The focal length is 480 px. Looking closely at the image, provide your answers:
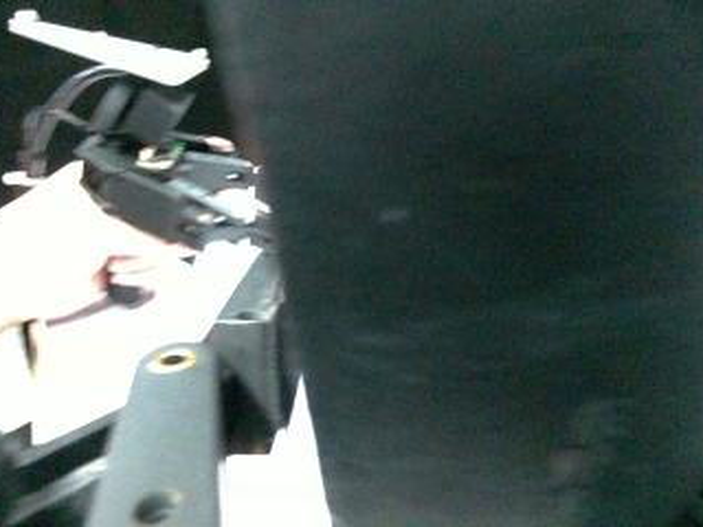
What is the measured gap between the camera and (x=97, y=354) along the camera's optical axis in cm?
30.5

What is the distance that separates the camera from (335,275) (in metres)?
0.044

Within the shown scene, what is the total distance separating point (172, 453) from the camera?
5.7cm

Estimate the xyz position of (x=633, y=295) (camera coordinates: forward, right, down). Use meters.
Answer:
(0.042, 0.026, 0.003)

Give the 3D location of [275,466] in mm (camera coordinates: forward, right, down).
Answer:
(226, -35, 95)

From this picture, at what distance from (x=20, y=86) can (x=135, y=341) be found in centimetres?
78.4

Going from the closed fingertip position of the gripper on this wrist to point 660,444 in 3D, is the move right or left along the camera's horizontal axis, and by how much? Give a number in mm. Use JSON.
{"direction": "right", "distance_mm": 19}

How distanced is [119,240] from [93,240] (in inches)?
0.57

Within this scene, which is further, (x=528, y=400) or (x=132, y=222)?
(x=132, y=222)

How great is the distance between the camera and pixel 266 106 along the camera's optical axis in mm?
38

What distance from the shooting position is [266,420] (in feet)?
0.250

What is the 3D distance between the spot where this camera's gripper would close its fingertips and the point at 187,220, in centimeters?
18.3

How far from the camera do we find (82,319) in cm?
33.8

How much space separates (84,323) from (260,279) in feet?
0.987

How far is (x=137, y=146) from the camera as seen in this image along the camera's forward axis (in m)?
0.271

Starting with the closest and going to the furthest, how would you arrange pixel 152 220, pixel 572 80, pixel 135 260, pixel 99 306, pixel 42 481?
pixel 572 80
pixel 42 481
pixel 152 220
pixel 135 260
pixel 99 306

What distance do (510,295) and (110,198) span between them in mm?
264

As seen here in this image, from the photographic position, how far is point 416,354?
47mm

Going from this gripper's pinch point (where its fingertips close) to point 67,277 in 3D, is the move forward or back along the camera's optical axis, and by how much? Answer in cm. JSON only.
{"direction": "forward", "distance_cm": 18.9}

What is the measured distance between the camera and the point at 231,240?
0.268 m

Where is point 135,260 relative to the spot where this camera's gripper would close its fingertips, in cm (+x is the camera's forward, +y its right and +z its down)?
(19.7, -15.1, -0.9)

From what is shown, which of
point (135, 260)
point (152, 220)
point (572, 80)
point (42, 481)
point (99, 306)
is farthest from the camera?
point (99, 306)

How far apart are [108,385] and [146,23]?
2.436ft

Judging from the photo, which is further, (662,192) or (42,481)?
(42,481)

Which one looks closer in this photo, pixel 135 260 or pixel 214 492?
pixel 214 492

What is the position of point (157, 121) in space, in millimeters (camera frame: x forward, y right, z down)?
(265, -105, -77)

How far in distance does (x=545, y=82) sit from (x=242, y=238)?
0.249 meters
